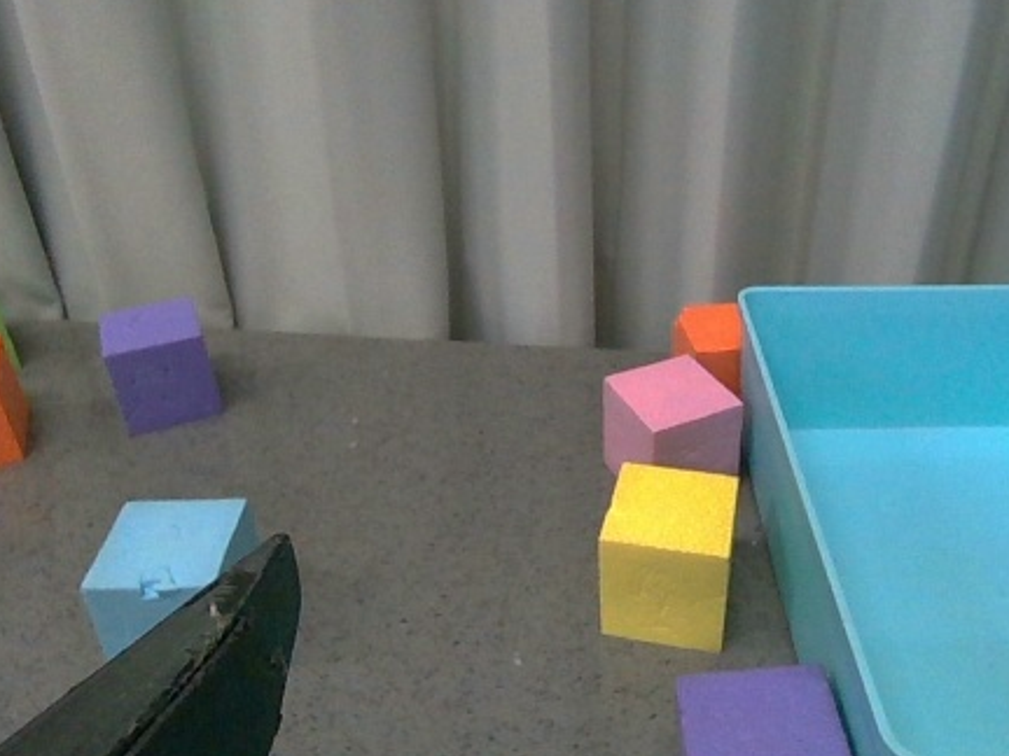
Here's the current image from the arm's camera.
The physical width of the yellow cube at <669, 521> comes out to 6 centimeters.
